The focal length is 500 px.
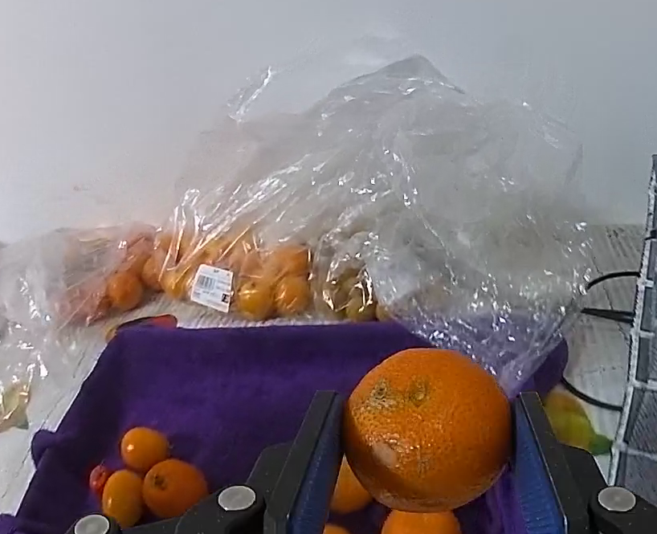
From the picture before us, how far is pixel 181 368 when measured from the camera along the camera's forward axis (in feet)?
1.29

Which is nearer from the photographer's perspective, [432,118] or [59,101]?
[432,118]

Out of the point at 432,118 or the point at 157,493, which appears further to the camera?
the point at 157,493

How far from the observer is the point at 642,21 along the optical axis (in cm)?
32.6

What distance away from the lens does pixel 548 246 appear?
11.09 inches

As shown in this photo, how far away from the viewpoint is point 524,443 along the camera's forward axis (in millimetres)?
94

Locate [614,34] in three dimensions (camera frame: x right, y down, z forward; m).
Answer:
(0.235, -0.206, 0.341)

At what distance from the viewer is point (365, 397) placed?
0.11m

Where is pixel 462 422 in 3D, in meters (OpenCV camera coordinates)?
(0.028, 0.034, 0.100)

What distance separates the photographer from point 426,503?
0.10m

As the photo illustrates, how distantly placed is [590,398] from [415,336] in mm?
127

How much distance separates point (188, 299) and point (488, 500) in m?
0.35

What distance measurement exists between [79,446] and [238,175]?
0.28 meters

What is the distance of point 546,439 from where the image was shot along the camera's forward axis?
8.8cm

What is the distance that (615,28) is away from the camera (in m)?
0.34

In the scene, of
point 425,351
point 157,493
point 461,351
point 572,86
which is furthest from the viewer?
point 572,86

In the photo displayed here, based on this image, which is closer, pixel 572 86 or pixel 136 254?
pixel 572 86

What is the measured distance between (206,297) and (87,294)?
13.4 cm

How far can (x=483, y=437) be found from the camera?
99 millimetres

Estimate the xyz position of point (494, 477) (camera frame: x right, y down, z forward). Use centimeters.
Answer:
(3.6, 4.8, 10.1)

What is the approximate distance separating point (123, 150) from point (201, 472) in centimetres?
37.4

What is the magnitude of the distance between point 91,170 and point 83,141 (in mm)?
38

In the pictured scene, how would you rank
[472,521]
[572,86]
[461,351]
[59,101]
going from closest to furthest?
[472,521] → [461,351] → [572,86] → [59,101]
